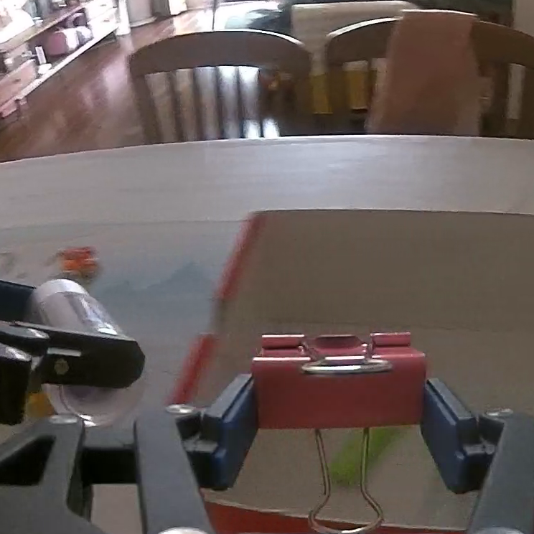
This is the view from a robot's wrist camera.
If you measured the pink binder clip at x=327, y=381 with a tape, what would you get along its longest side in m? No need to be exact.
About 0.04m.
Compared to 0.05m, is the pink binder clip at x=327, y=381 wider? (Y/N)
N.
